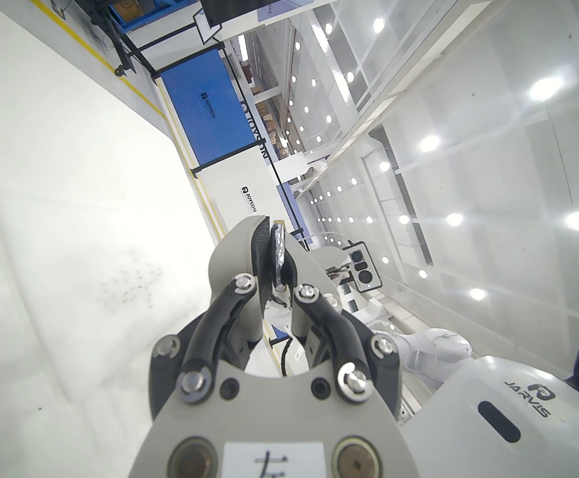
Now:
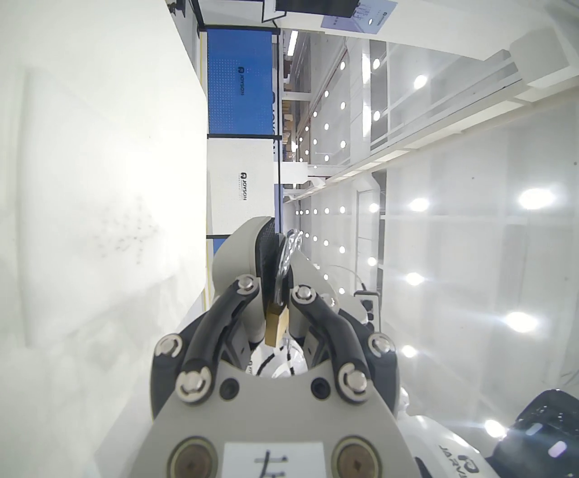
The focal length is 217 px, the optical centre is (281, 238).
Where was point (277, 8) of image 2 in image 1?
[211, 25]
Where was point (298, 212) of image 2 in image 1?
[313, 201]
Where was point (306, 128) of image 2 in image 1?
[289, 120]
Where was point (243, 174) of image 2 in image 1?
[244, 188]
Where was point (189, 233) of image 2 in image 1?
[197, 262]
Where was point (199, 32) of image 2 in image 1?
[154, 80]
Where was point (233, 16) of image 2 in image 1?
[178, 51]
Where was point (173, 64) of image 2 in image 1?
[122, 126]
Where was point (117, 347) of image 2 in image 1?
hidden
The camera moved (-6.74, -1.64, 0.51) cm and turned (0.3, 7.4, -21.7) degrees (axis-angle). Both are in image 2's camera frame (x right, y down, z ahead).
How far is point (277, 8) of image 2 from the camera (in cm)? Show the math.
Match in image 1: (211, 25)
Lens distortion: too large to triangulate
Estimated depth ~ 206.0 cm
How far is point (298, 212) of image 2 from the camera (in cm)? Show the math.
Match in image 1: (313, 201)
Lens distortion: small
Corrected for the turn = (313, 201) rotated by (-0.3, -7.4, 21.7) degrees = (296, 212)
Disparity in x = 296 - 298 = -2 px, too small to triangulate
Estimated depth ~ 771.5 cm
